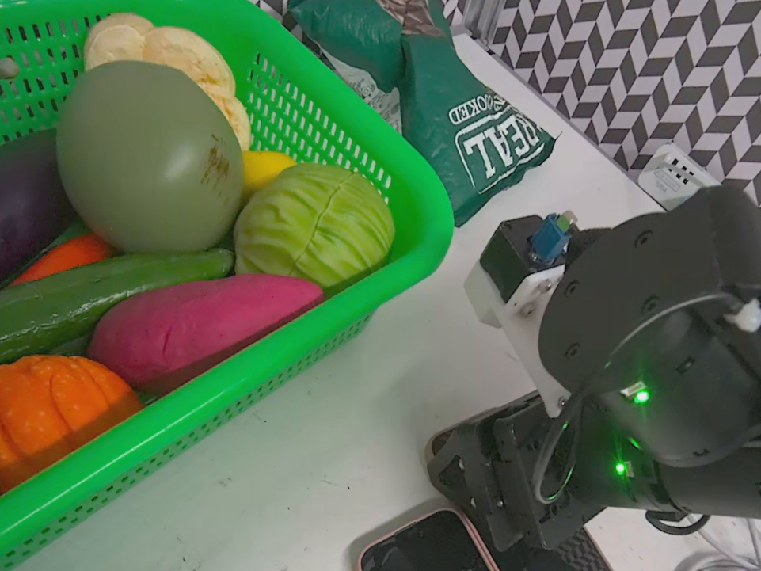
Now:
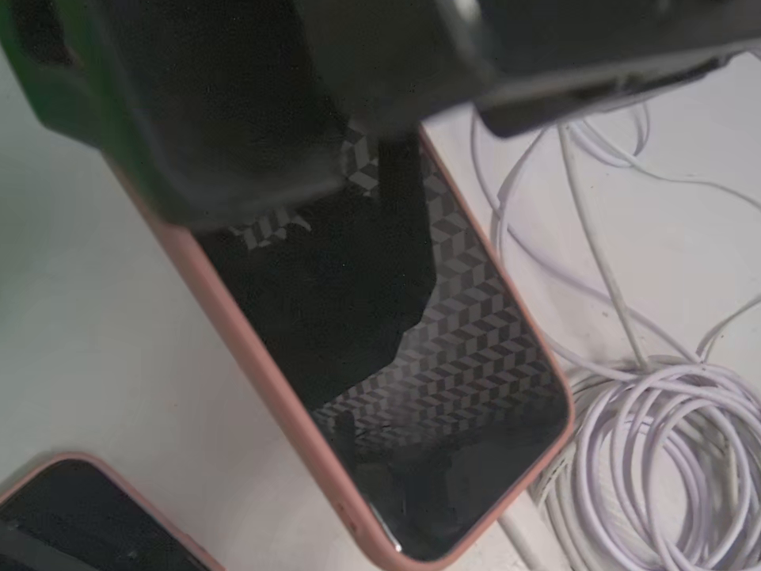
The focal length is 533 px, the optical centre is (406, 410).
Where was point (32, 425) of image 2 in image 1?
[406, 484]
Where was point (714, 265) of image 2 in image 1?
out of view
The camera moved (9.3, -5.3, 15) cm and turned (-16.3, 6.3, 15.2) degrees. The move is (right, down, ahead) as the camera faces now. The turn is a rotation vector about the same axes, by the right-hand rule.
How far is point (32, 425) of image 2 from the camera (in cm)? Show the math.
Same point in image 1: (406, 484)
Lens distortion: small
Corrected for the turn = (406, 484) rotated by (16.3, -6.3, -15.2) degrees = (347, 338)
Disparity in x = 347 − 32 = 315 px
Pixels from centre = 347 − 406 = -59 px
Depth = (focal length × move right − pixels from centre × move ahead) ÷ disparity = (533 × 9.3 − (-59) × 15) ÷ 315 = (4956.9 − (-885)) ÷ 315 = 5841.9 ÷ 315 = 18.5 cm
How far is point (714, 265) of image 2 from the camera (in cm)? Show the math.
Same point in image 1: out of view, so can't triangulate
Depth ≈ 31.6 cm
